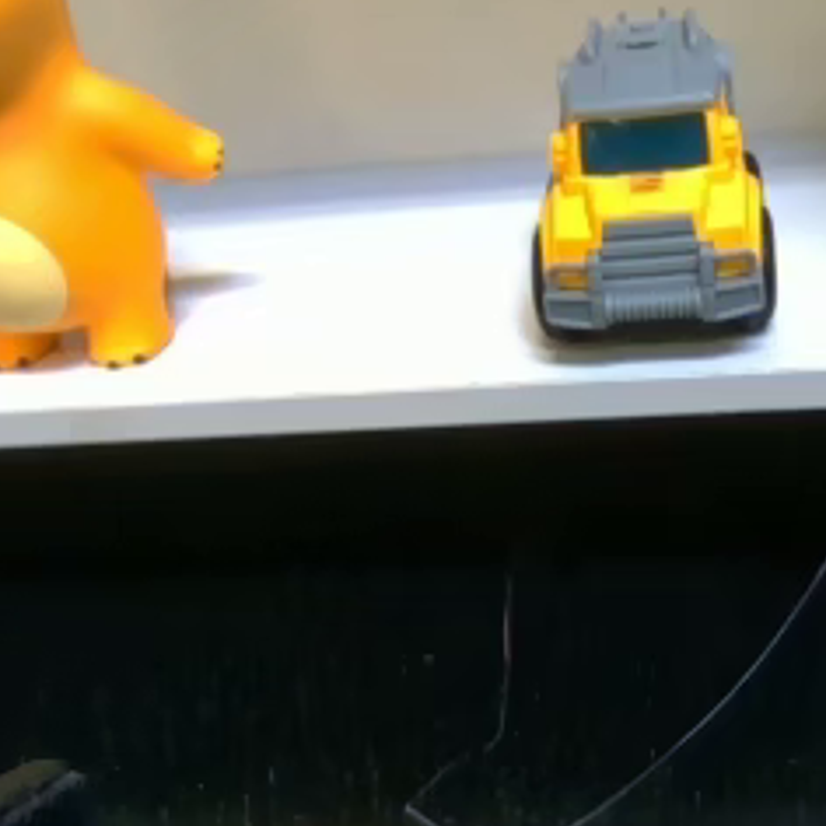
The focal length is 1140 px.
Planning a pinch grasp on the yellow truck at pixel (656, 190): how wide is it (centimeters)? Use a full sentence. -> The width across the yellow truck at pixel (656, 190) works out to 5.3 cm.
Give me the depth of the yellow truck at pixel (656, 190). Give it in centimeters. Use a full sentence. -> The yellow truck at pixel (656, 190) lies at roughly 28.2 cm from the camera.
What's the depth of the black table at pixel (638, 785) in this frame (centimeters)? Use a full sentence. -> The depth of the black table at pixel (638, 785) is 30.0 cm.
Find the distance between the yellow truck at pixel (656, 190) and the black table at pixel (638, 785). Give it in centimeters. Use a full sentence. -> The distance of the yellow truck at pixel (656, 190) from the black table at pixel (638, 785) is about 15.3 cm.
